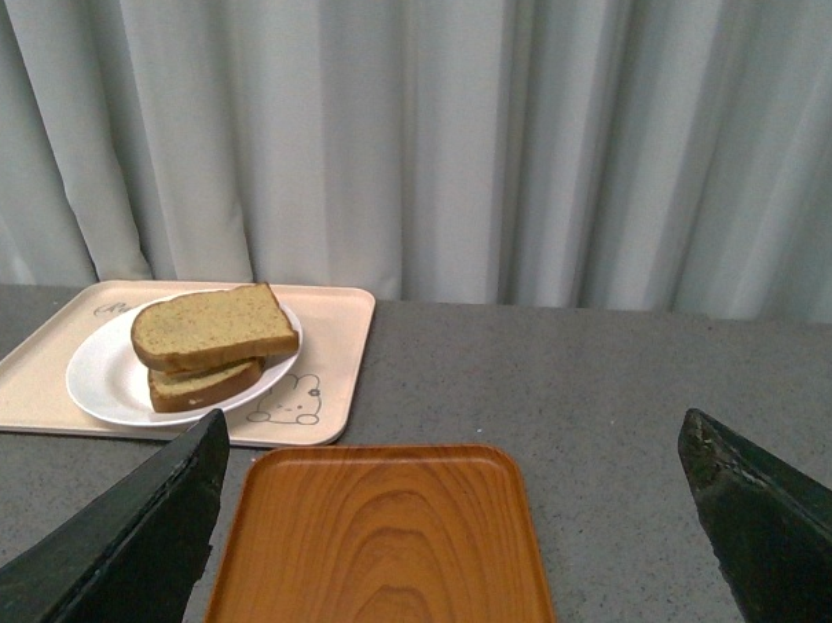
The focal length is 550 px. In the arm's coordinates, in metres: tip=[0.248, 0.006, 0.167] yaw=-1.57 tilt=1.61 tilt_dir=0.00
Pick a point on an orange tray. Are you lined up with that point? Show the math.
Orange tray: at (349, 534)
Where the gripper would land, going straight down: below the picture
Offset right in the picture ≈ -0.051 m
Offset up in the picture ≈ 0.196 m
Picture right, in the arm's axes = (cos(yaw), sin(yaw)) = (cos(-1.57), sin(-1.57)) = (0.001, -1.000)
Picture up, in the arm's axes = (-sin(yaw), cos(yaw)) = (1.000, 0.001)
Move = offset right * picture right + offset up * picture up = -0.051 * (0.001, -1.000) + 0.196 * (1.000, 0.001) = (0.196, 0.051) m
New position = tip + move = (0.248, 0.006) + (0.196, 0.051) = (0.444, 0.057) m
Length of the move = sqrt(0.196^2 + 0.051^2) = 0.203 m
Lined up (within 0.02 m)? 0.203 >= 0.02, so no
